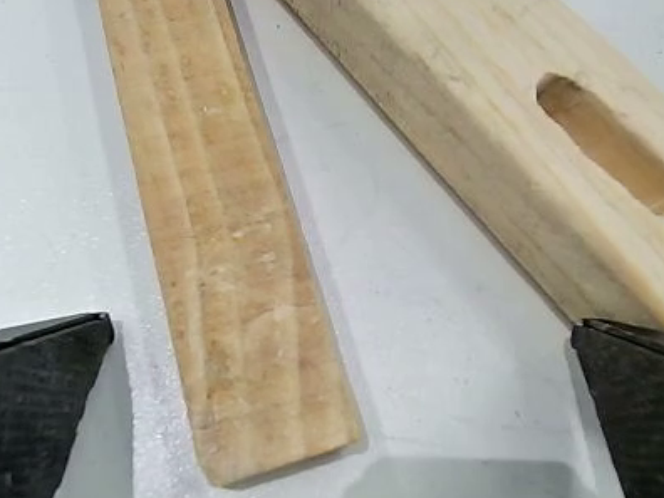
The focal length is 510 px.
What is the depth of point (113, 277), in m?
0.097
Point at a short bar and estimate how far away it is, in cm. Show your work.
Position in the image: (222, 213)
Edge pixels: (139, 190), (276, 149)
Apparent size = √((276 - 139)² + (190 - 149)²) = 143 px
True size ≈ 2.6 cm
Distance = focal length × true size / apparent size = 510 × 2.6 / 143 = 9.3 cm
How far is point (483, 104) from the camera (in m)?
0.090
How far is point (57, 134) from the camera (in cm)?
10.5
